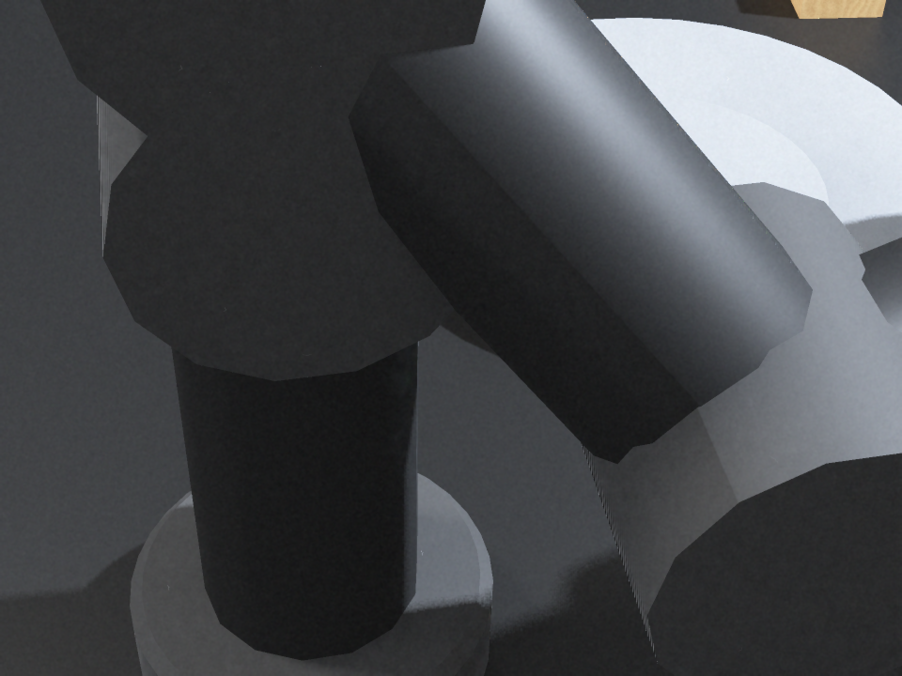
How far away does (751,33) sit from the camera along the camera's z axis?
0.739 metres

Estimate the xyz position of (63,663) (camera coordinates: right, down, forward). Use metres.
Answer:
(-0.120, 0.101, 0.483)

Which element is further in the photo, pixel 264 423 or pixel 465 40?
pixel 264 423

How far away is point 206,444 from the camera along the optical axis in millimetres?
398

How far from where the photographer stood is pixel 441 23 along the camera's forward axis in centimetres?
29.5

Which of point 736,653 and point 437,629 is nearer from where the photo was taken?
point 736,653

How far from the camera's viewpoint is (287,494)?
396 millimetres

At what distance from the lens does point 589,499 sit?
0.538 m

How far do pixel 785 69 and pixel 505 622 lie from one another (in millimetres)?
339

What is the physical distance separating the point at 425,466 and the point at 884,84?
32.8 centimetres

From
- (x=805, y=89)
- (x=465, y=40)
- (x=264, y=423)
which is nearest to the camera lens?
(x=465, y=40)

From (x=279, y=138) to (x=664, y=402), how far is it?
0.320 feet

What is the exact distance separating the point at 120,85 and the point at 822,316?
0.510 ft

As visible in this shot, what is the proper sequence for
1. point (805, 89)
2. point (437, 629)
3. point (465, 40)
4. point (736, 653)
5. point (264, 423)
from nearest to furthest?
point (465, 40) < point (736, 653) < point (264, 423) < point (437, 629) < point (805, 89)

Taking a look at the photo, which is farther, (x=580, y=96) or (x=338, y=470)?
(x=338, y=470)

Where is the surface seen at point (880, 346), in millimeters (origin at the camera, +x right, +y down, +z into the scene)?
(93, 2, 335)

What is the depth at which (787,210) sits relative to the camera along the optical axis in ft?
1.202

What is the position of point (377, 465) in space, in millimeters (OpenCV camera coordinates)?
(-19, 33, 401)

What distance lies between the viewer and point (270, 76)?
0.296m

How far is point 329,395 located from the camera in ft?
1.231

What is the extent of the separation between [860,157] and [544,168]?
1.313 feet

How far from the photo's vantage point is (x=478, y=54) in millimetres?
301

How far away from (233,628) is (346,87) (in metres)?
0.202
